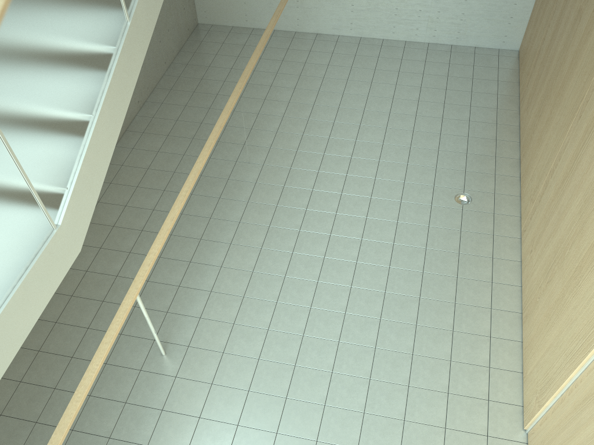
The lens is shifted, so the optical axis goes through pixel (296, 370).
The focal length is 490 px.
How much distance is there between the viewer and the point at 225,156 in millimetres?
5760

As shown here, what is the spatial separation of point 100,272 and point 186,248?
868 mm

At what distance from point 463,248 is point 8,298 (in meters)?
4.01

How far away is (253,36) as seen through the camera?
7.23 metres

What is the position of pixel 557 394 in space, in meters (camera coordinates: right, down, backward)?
(1.78, 0.17, -3.36)

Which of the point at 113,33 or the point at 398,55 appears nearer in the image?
the point at 113,33

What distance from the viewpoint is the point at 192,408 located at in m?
4.04

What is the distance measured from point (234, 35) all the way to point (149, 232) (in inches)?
164

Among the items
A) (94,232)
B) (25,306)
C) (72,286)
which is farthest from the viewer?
(94,232)

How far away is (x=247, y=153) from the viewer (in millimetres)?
5786

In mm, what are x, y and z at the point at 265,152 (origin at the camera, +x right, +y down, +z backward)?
(-371, -2560, -5788)

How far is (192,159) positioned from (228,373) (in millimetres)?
3004

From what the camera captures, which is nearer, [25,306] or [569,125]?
[25,306]

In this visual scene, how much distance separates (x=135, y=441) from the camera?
3.89 m

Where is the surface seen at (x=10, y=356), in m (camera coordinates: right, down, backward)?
(-1.52, -0.07, -2.61)

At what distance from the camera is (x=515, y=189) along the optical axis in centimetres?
534

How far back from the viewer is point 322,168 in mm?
5600

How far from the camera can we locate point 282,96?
6.39 m

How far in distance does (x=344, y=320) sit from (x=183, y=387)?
60.9 inches

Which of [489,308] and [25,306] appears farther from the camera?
[489,308]

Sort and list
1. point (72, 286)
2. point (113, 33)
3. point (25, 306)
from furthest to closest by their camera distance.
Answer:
point (72, 286)
point (113, 33)
point (25, 306)

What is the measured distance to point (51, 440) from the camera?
298 cm

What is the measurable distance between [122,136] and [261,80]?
2033mm
